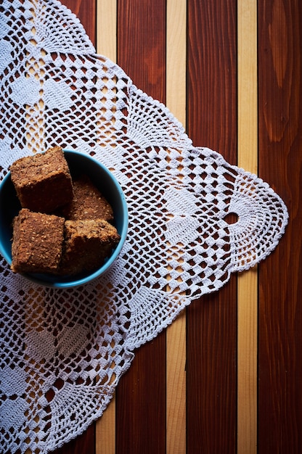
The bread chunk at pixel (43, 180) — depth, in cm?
54.6 cm
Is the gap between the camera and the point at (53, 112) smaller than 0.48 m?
no
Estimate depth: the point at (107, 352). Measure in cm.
61.4 cm
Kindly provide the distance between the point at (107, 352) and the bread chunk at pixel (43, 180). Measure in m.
0.178 m
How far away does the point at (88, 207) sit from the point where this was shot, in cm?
58.0 cm
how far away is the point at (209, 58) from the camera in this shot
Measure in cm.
63.8 cm
